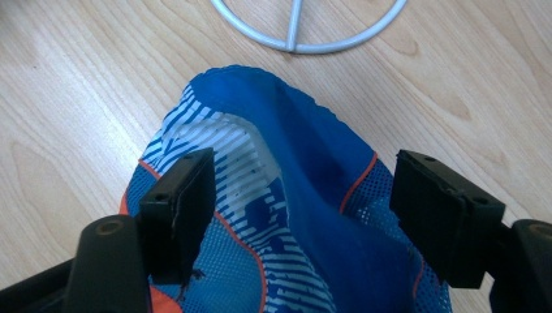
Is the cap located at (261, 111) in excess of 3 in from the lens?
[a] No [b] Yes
[b] Yes
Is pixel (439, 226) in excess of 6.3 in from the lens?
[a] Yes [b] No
[b] No
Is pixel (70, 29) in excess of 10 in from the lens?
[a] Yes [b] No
[b] No
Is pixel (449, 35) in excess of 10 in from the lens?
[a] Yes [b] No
[b] No
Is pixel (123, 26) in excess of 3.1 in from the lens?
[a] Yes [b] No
[a] Yes
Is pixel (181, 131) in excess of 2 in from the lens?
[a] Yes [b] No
[a] Yes
